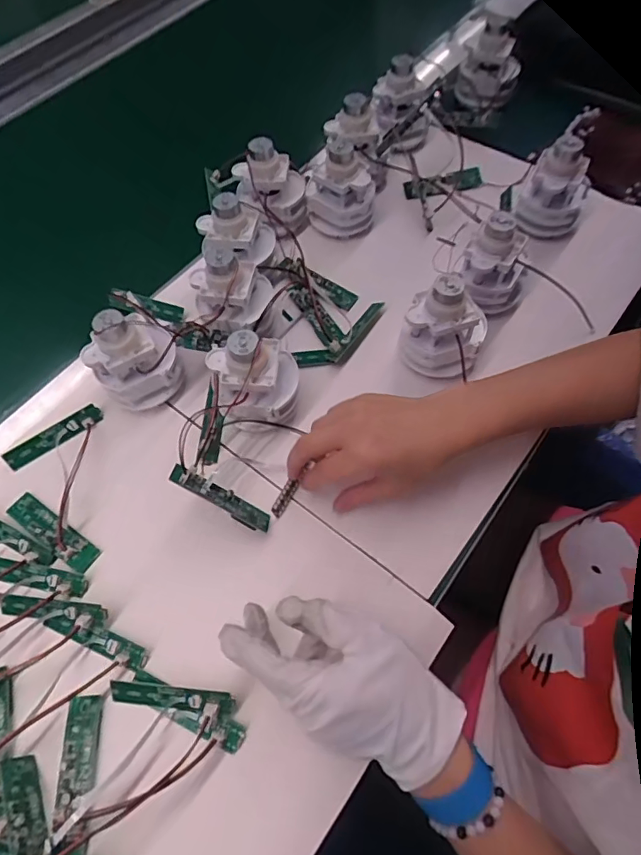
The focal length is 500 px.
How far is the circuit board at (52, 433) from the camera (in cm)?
42.7
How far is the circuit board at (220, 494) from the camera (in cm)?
37.0
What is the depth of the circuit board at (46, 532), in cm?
38.4
